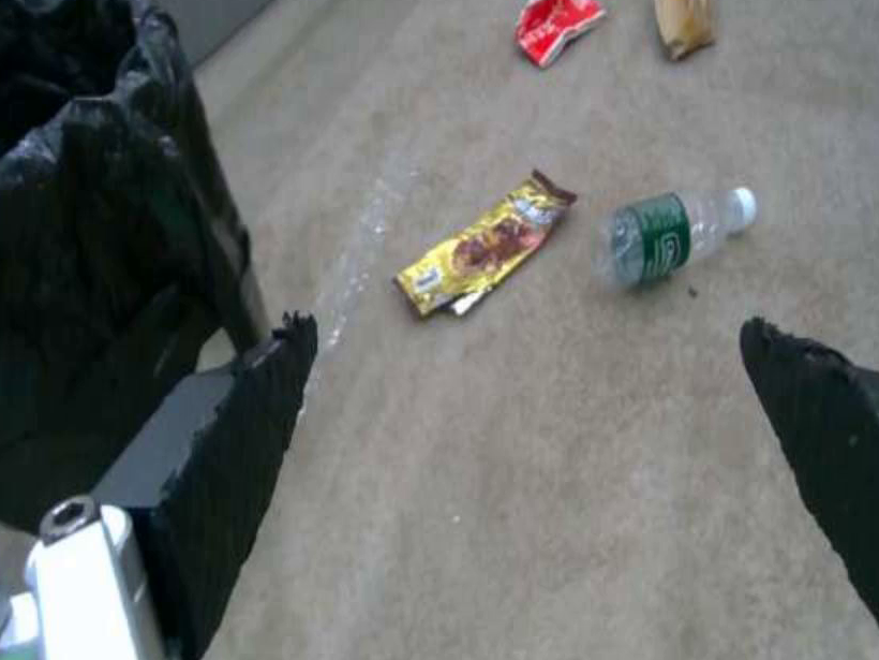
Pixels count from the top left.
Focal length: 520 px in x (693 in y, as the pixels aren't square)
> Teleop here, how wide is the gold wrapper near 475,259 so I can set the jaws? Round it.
It measures about 7 cm.
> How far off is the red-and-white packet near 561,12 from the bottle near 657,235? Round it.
About 48 cm.
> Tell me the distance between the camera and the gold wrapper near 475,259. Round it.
I'd say 57 cm.
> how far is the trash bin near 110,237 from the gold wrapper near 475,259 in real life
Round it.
Estimated: 35 cm.
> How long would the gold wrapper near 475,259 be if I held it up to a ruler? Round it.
20 cm, roughly.
